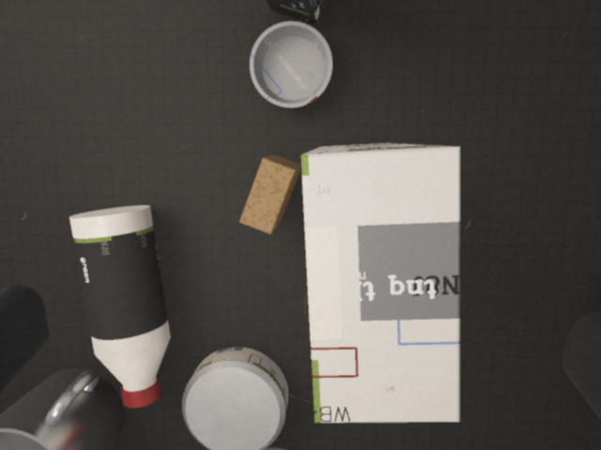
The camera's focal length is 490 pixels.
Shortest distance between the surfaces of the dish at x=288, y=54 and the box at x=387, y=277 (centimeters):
3
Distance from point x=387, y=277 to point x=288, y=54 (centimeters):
25
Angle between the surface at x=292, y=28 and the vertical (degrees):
13
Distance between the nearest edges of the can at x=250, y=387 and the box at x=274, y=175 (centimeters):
11
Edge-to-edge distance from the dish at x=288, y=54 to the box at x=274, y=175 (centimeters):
4
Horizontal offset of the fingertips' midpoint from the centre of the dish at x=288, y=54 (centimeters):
10
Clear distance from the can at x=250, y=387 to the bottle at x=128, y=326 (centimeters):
2
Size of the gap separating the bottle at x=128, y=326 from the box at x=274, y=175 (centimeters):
8
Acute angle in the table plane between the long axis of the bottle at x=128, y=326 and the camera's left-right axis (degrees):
84
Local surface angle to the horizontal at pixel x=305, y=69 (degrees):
0
